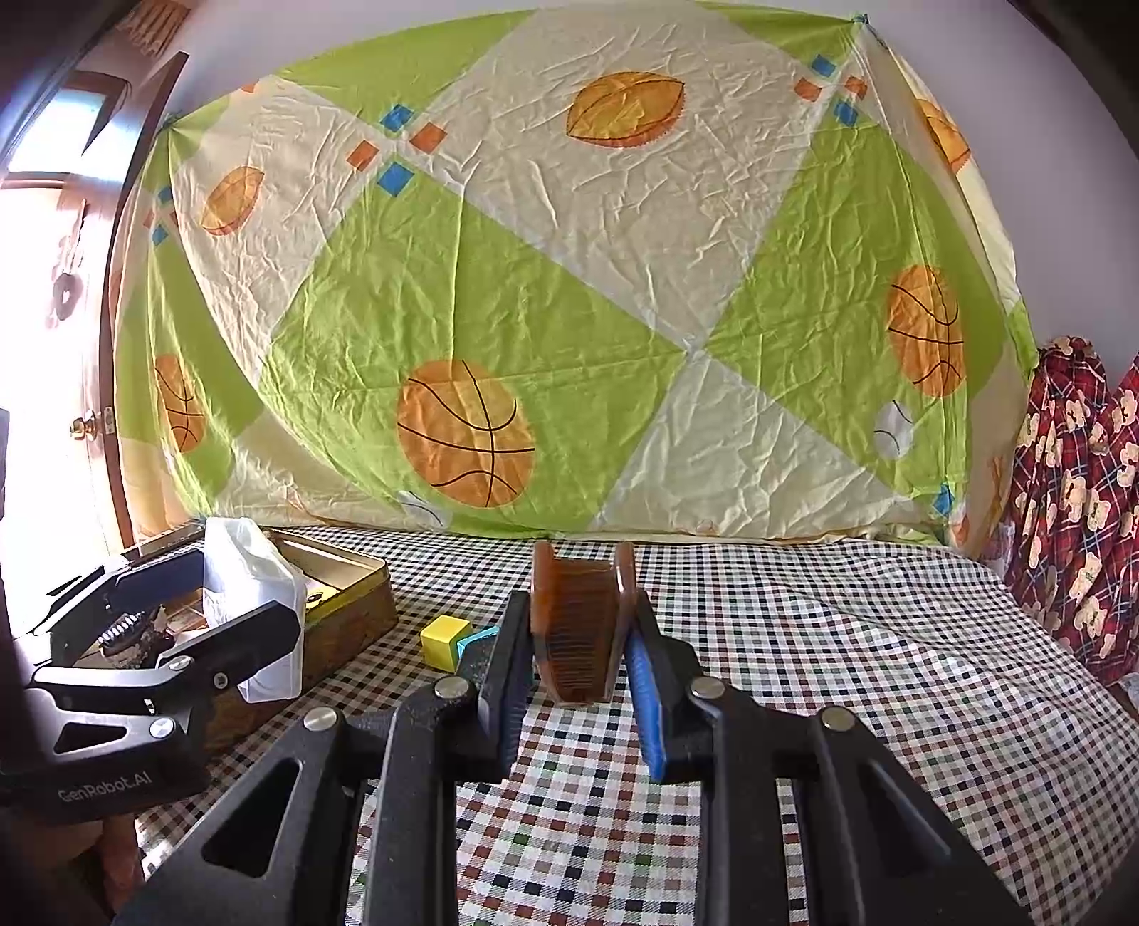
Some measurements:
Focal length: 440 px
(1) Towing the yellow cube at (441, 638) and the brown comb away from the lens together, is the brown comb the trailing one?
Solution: yes
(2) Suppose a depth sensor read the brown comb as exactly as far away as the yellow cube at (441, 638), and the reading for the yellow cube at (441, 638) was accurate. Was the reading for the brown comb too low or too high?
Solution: too high
